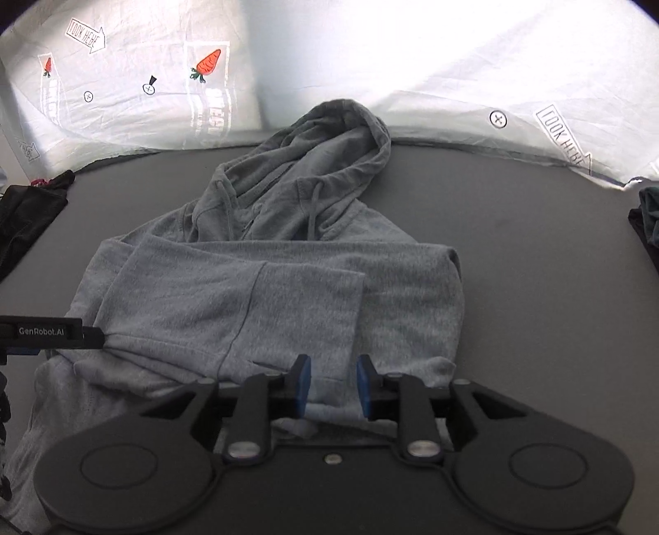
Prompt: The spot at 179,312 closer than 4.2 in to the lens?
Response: Nope

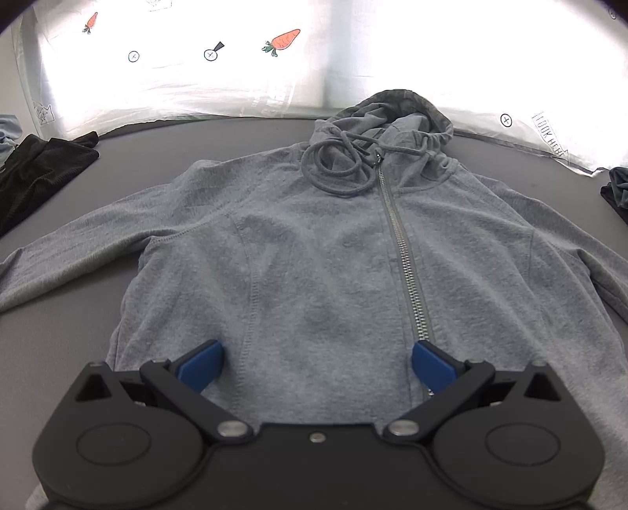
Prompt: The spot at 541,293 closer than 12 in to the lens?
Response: Yep

